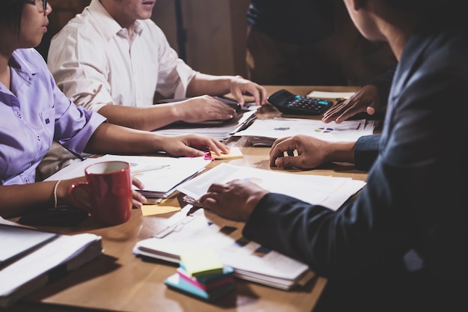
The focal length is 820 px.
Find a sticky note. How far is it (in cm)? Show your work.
Pixel: (202, 262)
Edges: (180, 260), (223, 265)
Size in pixels = √((223 - 180)² + (265 - 260)²) = 43 px
True size ≈ 5.5 cm
Distance = focal length × true size / size in pixels = 820 × 5.5 / 43 = 104.9 cm
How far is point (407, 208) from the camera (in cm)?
100.6
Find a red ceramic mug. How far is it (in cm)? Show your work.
Pixel: (105, 191)
Edges: (102, 161), (110, 224)
Size in pixels = √((110 - 102)² + (224 - 161)²) = 64 px
True size ≈ 9.4 cm
Distance = focal length × true size / size in pixels = 820 × 9.4 / 64 = 120.4 cm
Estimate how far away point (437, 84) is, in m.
1.000
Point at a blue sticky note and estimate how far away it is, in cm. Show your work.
Pixel: (196, 290)
Edges: (164, 282), (232, 289)
Size in pixels = √((232 - 164)² + (289 - 282)²) = 68 px
True size ≈ 8.6 cm
Distance = focal length × true size / size in pixels = 820 × 8.6 / 68 = 103.7 cm
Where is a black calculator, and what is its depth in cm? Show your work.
Pixel: (298, 103)
Edges: (268, 99), (330, 107)
Size in pixels = √((330 - 268)² + (107 - 99)²) = 63 px
True size ≈ 14.7 cm
Distance = focal length × true size / size in pixels = 820 × 14.7 / 63 = 191.3 cm
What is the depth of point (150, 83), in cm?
222.1
